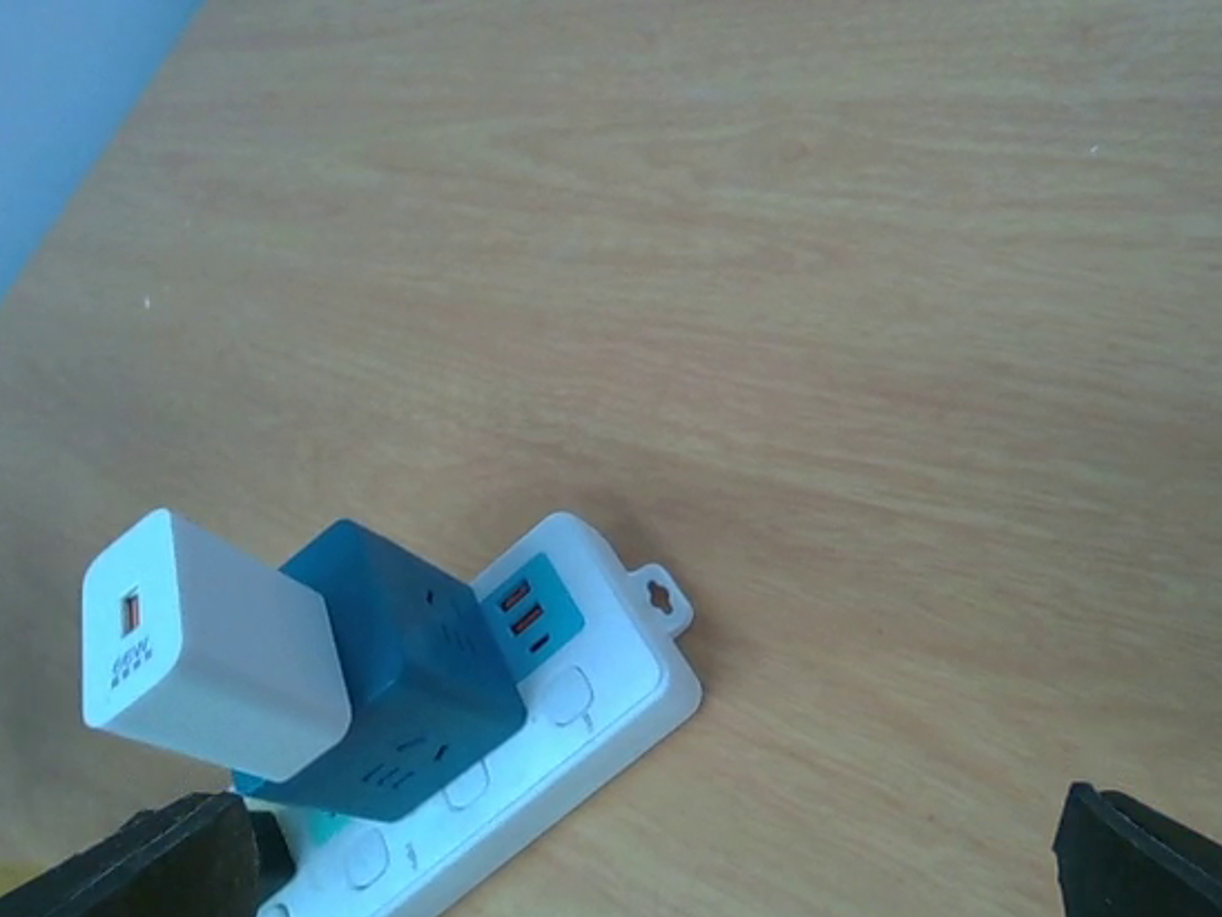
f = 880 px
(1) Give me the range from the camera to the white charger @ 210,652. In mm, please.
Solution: 184 mm
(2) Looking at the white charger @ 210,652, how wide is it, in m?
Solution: 0.060 m
